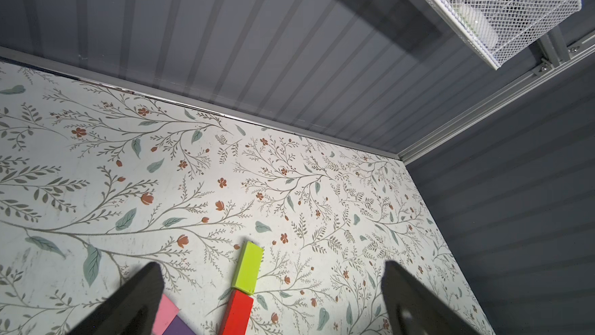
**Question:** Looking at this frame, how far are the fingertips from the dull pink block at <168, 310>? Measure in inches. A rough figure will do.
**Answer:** 9 inches.

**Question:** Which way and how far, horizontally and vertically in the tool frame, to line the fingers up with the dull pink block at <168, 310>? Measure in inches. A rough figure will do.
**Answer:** Left 4 inches, down 7 inches.

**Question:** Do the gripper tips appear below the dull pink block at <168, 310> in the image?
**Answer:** No.

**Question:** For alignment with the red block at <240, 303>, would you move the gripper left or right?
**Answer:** Left.

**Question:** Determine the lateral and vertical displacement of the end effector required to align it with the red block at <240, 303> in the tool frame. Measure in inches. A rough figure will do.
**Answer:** Left 2 inches, down 9 inches.

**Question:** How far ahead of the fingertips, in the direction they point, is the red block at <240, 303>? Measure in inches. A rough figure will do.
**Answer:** 4 inches.

